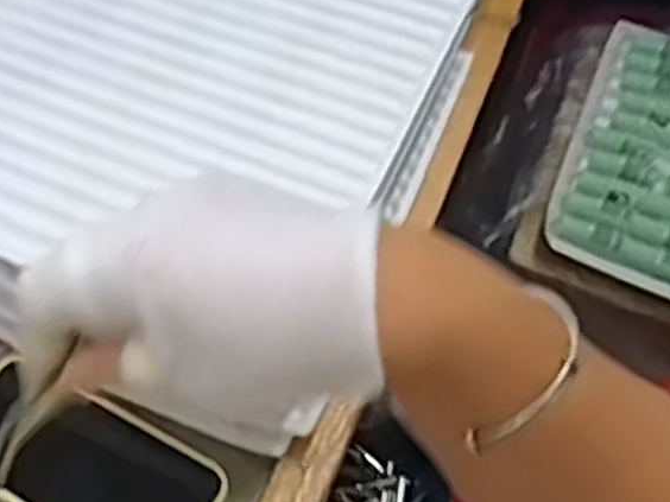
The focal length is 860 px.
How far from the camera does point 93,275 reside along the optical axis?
0.824 feet

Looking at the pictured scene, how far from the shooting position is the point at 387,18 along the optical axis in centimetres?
56.9

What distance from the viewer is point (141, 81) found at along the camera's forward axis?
0.505 metres

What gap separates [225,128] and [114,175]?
7.3 centimetres

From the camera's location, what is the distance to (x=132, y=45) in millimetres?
521

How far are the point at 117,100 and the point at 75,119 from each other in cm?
2.9

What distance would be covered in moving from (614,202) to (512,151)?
0.181 metres

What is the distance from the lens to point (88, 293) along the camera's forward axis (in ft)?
0.824

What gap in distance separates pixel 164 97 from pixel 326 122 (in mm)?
95

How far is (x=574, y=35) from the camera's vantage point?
3.504 feet

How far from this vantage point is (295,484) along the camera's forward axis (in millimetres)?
453

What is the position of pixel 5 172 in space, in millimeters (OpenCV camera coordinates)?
(-180, -44, 443)

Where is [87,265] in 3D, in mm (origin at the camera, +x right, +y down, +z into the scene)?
(-75, 4, 252)

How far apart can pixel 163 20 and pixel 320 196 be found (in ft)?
0.552

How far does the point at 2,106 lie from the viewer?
1.559 feet

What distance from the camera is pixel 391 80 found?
0.538 meters

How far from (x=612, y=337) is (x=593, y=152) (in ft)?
0.571

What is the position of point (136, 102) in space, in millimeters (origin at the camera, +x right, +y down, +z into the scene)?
(-117, -88, 493)
